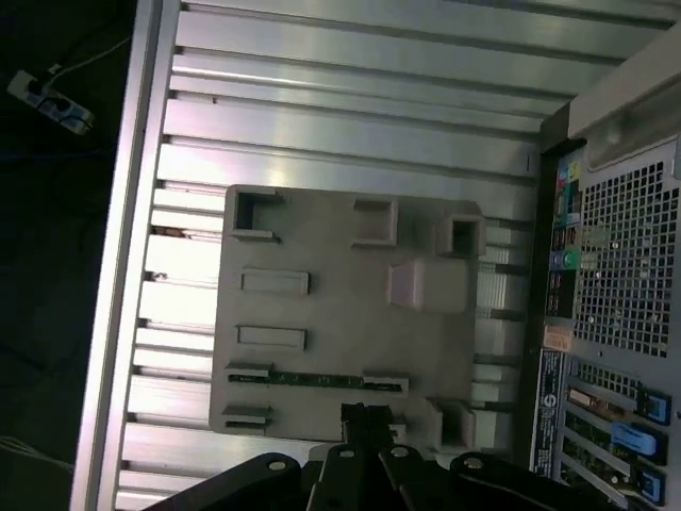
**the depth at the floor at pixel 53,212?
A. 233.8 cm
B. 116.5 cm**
B. 116.5 cm

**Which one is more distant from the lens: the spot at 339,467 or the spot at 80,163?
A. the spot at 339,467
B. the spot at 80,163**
B. the spot at 80,163

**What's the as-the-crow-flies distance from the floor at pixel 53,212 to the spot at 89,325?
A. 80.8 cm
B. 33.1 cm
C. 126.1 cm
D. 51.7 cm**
B. 33.1 cm

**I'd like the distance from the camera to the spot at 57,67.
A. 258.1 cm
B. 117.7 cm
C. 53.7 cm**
B. 117.7 cm

